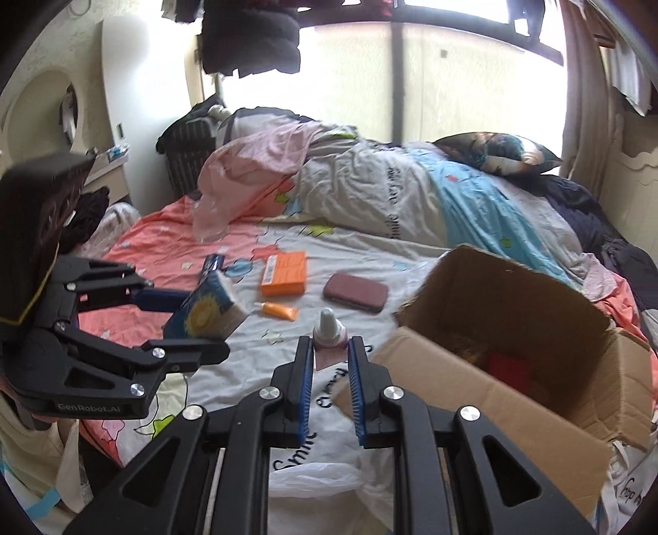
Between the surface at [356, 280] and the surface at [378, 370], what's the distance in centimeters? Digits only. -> 35.2
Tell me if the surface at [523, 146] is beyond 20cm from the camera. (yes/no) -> Yes
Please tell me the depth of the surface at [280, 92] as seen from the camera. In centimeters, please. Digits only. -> 114.7
